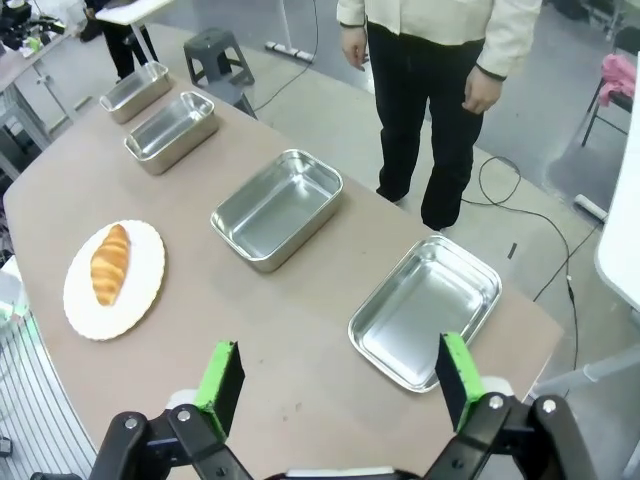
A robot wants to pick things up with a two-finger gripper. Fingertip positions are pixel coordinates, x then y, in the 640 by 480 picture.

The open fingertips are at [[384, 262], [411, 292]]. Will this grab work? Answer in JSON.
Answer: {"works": true}

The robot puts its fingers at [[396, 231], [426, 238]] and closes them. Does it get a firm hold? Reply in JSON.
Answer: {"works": false, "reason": "finger_hits_object"}

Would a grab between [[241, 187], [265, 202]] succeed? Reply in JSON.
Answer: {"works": true}

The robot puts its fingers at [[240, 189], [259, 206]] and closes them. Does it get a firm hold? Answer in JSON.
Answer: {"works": true}

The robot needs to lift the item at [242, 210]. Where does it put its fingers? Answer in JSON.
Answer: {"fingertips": [[284, 235], [289, 275]]}

